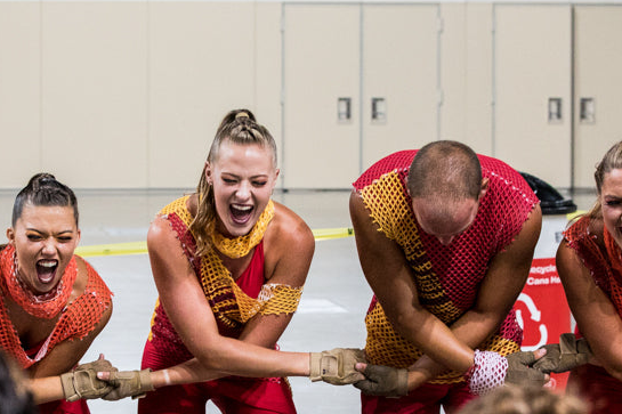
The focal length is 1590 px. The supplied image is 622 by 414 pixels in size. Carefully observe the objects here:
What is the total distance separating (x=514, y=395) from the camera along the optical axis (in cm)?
193

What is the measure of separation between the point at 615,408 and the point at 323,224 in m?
13.1

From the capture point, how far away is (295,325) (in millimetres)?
10851

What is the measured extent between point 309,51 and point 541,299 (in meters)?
14.4

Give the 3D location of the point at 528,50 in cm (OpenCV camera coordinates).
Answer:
(302, -217, 2247)

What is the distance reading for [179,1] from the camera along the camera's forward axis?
850 inches

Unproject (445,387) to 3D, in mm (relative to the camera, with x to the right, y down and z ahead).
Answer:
(419, 561, 4958)

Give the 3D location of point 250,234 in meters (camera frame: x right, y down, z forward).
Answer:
(-0.18, 0.08, 4.83)

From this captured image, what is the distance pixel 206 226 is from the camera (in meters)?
4.78

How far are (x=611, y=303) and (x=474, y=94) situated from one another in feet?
59.2

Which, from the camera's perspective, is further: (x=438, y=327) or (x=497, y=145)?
(x=497, y=145)

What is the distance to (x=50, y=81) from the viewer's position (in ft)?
71.0

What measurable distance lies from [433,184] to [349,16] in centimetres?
1758

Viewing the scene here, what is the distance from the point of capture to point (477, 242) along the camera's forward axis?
485cm

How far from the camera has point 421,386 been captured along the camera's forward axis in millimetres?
4950

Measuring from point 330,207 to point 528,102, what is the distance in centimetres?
395

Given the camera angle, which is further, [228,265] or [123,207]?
[123,207]

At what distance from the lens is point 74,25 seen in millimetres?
21416

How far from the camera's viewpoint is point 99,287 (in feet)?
15.7

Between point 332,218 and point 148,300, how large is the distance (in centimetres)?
685
